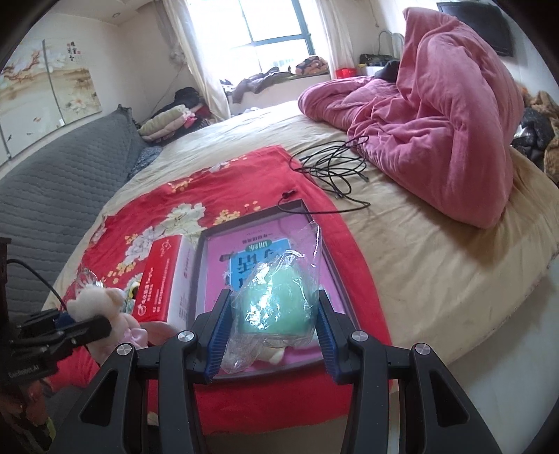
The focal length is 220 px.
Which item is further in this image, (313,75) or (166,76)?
(313,75)

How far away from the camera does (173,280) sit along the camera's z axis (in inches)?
11.48

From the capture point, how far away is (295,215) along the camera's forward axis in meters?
0.435

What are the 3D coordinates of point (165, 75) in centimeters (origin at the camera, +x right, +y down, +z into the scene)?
(-140.9, -210.4, 189.8)

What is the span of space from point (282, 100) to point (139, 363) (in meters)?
3.134

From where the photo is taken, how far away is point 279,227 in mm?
424

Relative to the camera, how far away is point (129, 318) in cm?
15.9

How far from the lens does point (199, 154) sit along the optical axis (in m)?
1.025

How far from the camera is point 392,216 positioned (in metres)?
0.371

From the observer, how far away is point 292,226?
16.38 inches

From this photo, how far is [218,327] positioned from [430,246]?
1.179 ft

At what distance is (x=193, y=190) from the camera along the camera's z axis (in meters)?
0.669

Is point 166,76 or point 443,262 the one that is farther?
point 166,76

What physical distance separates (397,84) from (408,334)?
581mm

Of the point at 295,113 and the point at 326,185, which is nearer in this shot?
the point at 326,185

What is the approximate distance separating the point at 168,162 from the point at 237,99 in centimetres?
189.9

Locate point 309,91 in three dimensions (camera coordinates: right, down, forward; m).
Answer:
(0.166, -0.723, 0.870)
